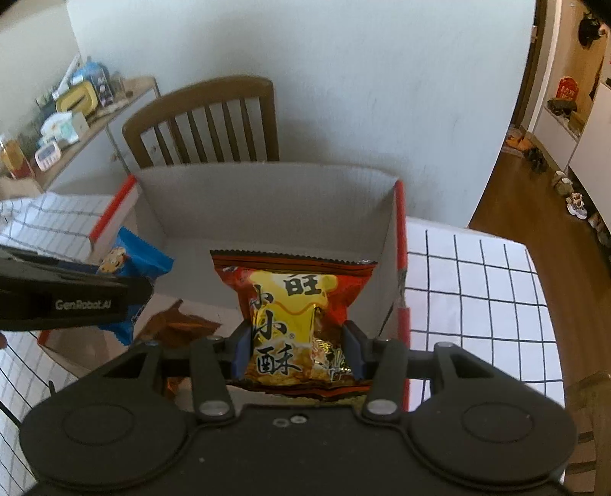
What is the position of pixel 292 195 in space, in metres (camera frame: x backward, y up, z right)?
(-0.268, 0.062, -0.007)

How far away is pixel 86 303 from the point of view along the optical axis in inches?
3.69

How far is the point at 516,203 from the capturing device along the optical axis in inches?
56.22

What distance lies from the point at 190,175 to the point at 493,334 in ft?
1.171

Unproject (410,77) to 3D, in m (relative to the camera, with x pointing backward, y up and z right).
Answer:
(-0.710, 0.572, 0.348)

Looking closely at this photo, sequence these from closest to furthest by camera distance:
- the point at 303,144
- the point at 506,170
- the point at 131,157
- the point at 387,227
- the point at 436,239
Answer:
the point at 387,227
the point at 436,239
the point at 131,157
the point at 303,144
the point at 506,170

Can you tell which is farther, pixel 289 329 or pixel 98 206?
pixel 98 206

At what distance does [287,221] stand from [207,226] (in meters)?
0.101

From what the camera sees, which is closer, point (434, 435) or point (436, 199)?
point (434, 435)

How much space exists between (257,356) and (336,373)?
0.038 m

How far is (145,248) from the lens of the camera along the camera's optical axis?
0.191 meters

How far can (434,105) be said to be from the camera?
0.769m

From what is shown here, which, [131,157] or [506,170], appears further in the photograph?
[506,170]

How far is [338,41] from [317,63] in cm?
10.4

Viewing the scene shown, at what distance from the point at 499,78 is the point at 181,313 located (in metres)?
1.055

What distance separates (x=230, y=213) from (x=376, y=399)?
27.3cm

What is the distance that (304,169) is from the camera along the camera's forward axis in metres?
0.243

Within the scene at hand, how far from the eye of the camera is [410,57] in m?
0.655

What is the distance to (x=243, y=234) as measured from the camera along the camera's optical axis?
1.066ft

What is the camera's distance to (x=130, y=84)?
0.790 m

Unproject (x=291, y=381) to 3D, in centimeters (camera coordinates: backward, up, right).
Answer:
(-12.5, -5.7, -0.4)

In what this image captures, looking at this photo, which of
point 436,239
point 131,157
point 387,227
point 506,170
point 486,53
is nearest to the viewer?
point 387,227

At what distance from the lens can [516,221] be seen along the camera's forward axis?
1347 mm
